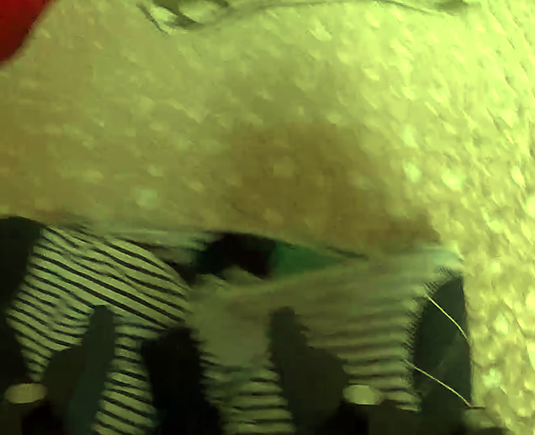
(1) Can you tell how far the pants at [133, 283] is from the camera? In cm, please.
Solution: Roughly 21.1 cm.
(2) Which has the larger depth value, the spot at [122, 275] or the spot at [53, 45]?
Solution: I think the spot at [53, 45].
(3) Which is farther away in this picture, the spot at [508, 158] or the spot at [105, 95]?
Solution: That would be the spot at [105, 95].
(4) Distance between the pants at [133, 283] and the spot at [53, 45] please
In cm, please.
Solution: Looks like 43.8 cm.
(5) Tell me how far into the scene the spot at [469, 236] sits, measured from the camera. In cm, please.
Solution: About 22.3 cm.
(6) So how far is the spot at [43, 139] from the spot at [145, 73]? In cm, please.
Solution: About 12.1 cm.
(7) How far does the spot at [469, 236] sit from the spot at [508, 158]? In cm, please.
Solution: Roughly 7.8 cm.
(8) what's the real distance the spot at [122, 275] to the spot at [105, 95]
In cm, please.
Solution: About 22.9 cm.
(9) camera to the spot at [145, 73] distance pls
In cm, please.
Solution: Depth: 37.8 cm.
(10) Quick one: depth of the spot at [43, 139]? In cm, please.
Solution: Estimated at 33.5 cm.
